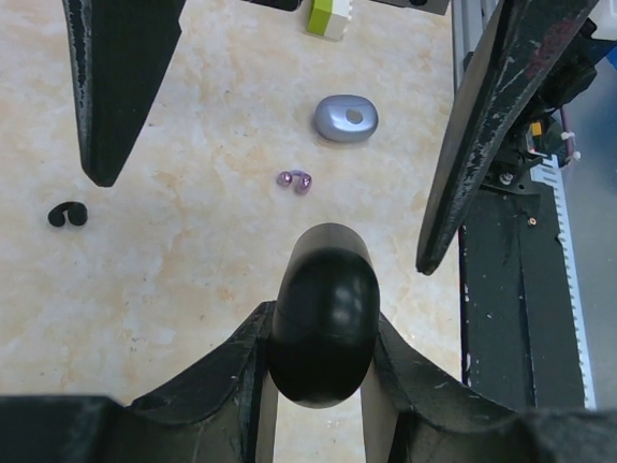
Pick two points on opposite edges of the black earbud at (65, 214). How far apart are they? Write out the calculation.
Actual size ≈ 2.8 cm
Edges: (48, 215), (87, 213)
Apparent size = sqrt((87 - 48)^2 + (215 - 213)^2) = 39 px
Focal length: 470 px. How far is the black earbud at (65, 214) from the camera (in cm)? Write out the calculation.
Distance = focal length * actual size / apparent size = 470 * 2.8 / 39 = 33.7 cm
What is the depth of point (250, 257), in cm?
38.5
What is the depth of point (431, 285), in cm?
42.3
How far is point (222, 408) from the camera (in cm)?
6.9
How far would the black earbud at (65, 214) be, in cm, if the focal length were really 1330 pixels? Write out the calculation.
Distance = focal length * actual size / apparent size = 1330 * 2.8 / 39 = 95.5 cm
